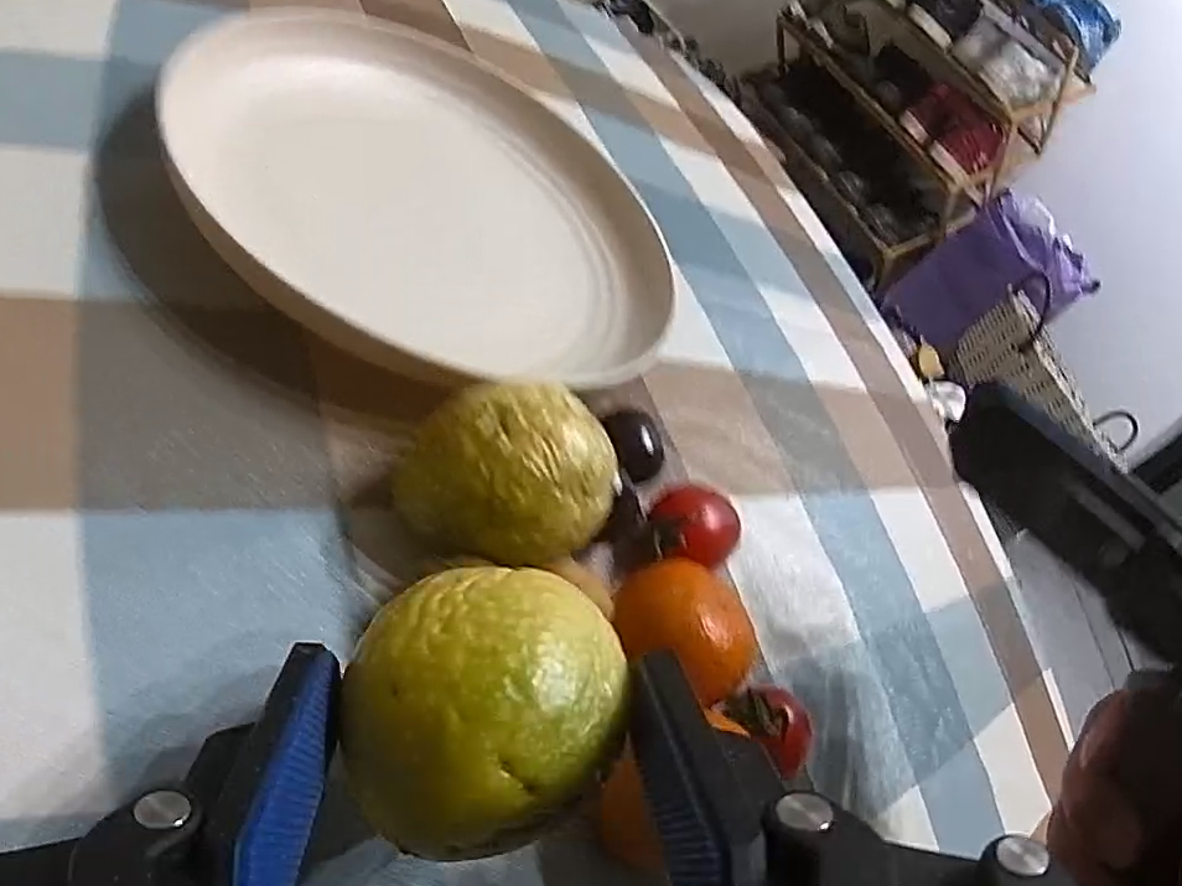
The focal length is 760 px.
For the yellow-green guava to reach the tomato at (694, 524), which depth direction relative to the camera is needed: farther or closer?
farther
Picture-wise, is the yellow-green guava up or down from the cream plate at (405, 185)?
down
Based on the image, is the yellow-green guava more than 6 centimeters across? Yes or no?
no
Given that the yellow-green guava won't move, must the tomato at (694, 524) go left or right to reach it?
left
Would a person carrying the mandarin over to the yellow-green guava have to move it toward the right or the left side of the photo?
left
